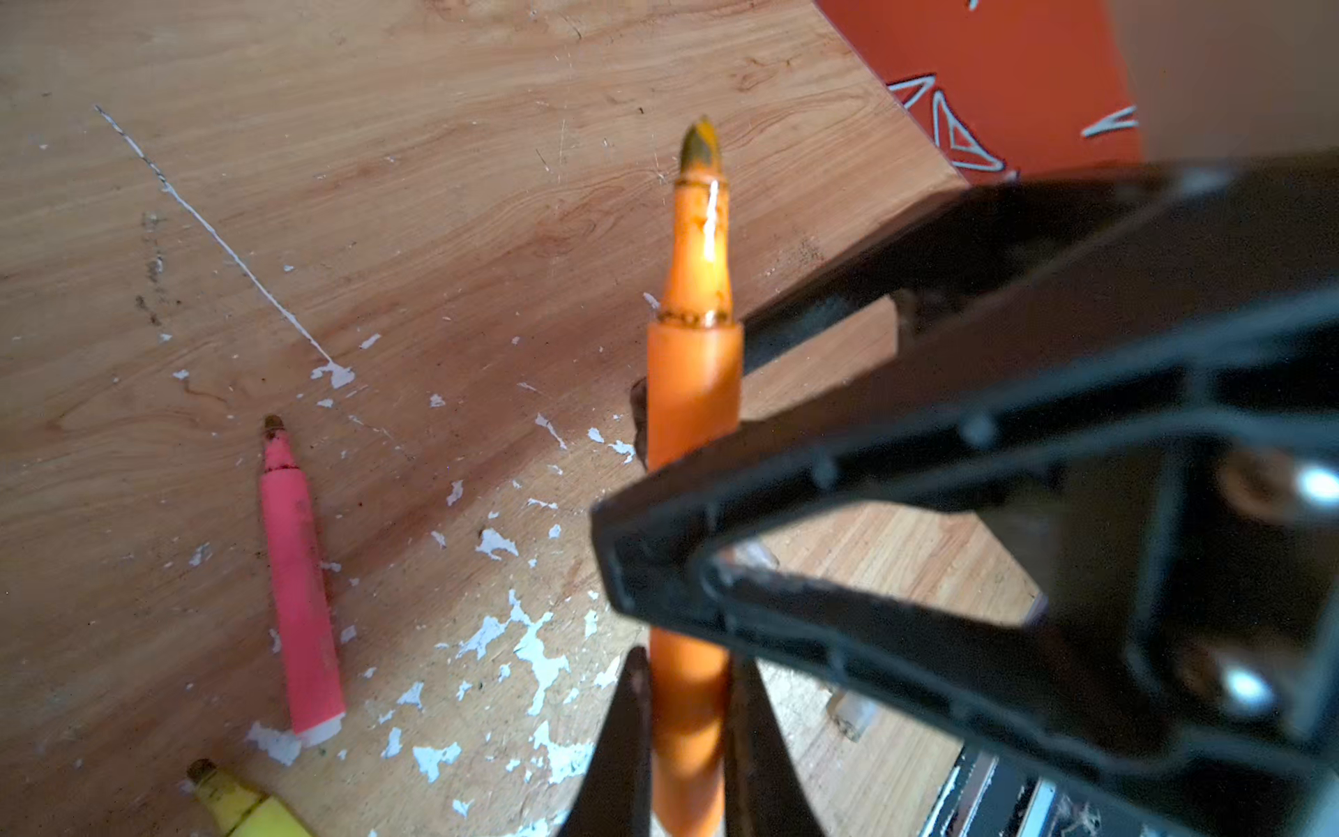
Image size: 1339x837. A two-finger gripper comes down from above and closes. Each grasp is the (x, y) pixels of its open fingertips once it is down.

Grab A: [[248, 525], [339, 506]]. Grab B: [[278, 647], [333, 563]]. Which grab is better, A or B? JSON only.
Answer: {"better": "A", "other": "too_narrow"}

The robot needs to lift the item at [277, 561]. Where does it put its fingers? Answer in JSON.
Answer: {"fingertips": [[241, 584], [355, 546]]}

